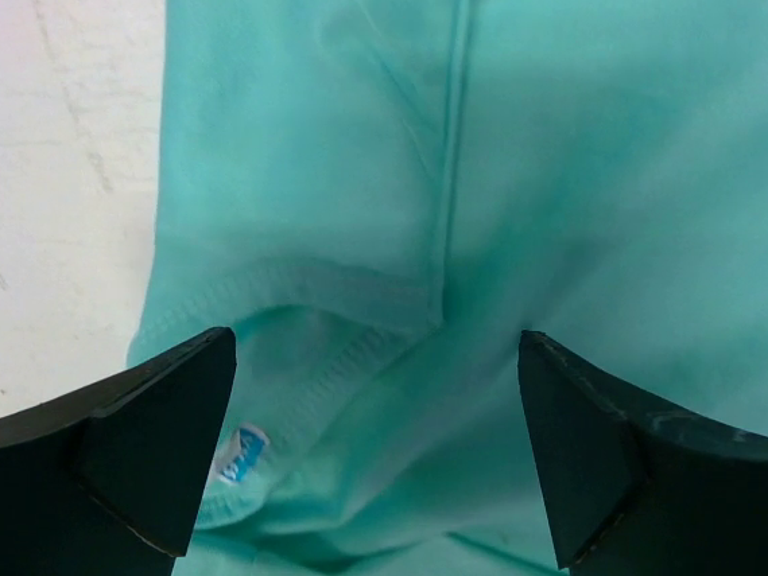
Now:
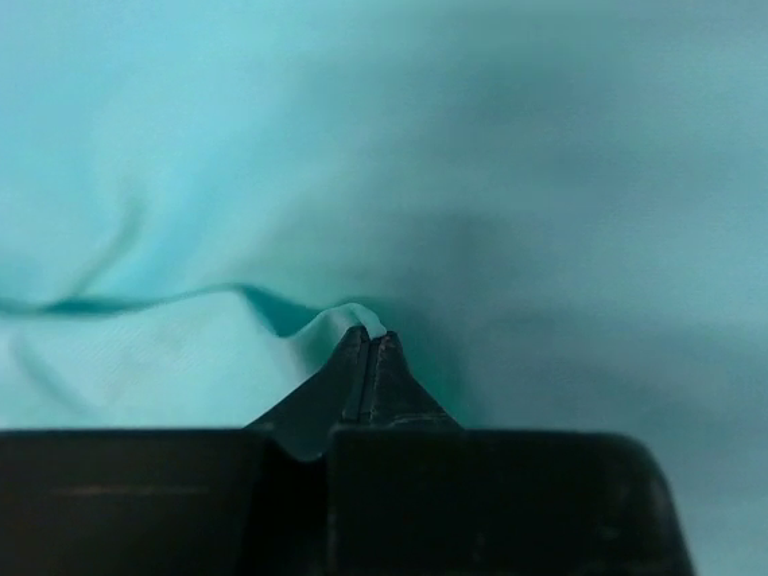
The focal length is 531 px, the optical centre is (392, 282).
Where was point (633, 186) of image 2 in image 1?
[695, 272]
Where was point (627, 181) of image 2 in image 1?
[689, 268]
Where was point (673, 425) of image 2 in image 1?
hidden
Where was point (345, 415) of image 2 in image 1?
on the gripper
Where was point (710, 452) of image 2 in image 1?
out of view
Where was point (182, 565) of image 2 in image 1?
on the gripper
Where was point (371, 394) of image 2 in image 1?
on the gripper
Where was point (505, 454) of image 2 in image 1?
on the gripper
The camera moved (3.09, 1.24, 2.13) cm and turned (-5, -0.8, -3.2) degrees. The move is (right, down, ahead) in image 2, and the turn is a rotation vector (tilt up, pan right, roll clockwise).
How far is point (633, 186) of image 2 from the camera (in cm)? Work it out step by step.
Same point in image 1: (695, 272)
Lens distortion: small
With the camera's turn undone = (695, 272) rotated by (5, 0.8, 3.2) degrees = (708, 243)
Parallax in x = 708 - 633 = 75 px
Pixels from centre = 708 - 392 = 316 px
Depth = (focal length · move right - pixels from centre · move ahead) / parallax = (531 · 3.09 - 316 · 2.13) / 75 = (1640.79 - 673.08) / 75 = 967.71 / 75 = 12.9 cm
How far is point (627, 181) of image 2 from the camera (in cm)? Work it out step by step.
Same point in image 1: (689, 268)
Lens distortion: small
With the camera's turn undone = (689, 268) rotated by (5, 0.8, 3.2) degrees = (702, 238)
Parallax in x = 702 - 627 = 75 px
Pixels from centre = 702 - 392 = 310 px
Depth = (focal length · move right - pixels from centre · move ahead) / parallax = (531 · 3.09 - 310 · 2.13) / 75 = (1640.79 - 660.3) / 75 = 980.49 / 75 = 13.1 cm
